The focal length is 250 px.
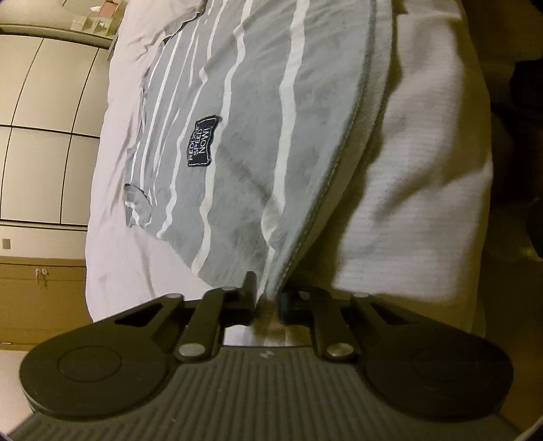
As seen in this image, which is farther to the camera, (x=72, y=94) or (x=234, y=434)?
(x=72, y=94)

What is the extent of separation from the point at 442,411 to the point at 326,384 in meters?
0.029

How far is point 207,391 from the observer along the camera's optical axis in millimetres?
47

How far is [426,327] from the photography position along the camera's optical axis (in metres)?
0.061

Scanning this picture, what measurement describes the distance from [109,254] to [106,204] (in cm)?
14.7

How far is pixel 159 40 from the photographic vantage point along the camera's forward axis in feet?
1.413

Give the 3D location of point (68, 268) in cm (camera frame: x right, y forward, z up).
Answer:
(-168.8, 160.3, -36.0)

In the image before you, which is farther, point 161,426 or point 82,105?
point 82,105

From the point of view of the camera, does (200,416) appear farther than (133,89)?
No

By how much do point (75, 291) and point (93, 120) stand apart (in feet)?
4.580

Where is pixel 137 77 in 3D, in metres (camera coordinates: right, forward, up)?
(-0.358, 0.533, 0.395)

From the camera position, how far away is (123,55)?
64.5 centimetres

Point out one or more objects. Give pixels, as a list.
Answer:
- white bedcover (407, 169)
- brown cabinet (40, 291)

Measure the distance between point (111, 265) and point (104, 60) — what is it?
72.68 inches

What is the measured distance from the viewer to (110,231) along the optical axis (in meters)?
0.570

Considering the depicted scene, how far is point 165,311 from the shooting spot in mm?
79

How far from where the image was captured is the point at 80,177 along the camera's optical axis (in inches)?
63.78

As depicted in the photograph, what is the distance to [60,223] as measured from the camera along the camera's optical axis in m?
1.569
